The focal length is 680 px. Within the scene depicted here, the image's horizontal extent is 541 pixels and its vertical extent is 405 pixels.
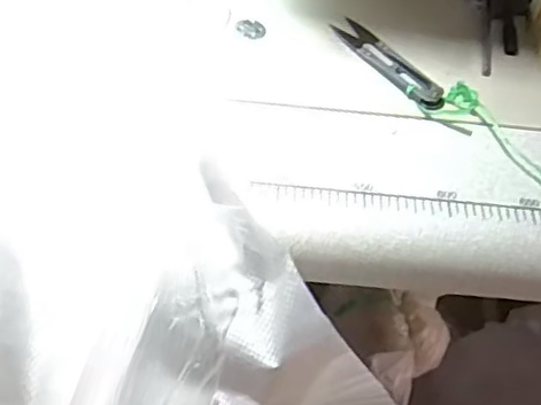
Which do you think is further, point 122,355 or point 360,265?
point 360,265

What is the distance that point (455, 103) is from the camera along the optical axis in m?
0.44

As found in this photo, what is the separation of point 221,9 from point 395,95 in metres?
0.14

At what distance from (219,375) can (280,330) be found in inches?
1.41

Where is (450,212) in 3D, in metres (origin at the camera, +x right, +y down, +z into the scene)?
(0.103, 0.006, 0.390)

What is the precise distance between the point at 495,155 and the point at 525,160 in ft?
0.06

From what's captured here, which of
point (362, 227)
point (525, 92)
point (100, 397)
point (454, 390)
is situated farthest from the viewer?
point (454, 390)

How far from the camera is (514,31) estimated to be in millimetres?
483

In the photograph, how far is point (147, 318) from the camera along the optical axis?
0.32 m

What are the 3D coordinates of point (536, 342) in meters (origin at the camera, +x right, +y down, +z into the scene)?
(0.291, 0.153, 0.745)

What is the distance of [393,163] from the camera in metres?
0.41

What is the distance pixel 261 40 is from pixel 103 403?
0.27m

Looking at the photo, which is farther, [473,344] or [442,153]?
[473,344]

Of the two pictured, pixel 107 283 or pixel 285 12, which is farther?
pixel 285 12

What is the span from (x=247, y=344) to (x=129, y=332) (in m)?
0.06

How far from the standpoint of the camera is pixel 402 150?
41.6 cm

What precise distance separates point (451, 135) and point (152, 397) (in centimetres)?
24.1

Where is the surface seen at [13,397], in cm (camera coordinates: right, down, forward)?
(-11.1, 8.5, 29.4)

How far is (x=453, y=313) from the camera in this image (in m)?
1.02

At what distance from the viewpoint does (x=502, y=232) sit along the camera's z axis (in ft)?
1.27

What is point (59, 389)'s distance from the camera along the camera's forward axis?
29.5cm

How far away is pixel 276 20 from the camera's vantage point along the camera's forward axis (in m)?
0.48

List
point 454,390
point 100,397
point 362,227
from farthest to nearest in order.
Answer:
point 454,390
point 362,227
point 100,397
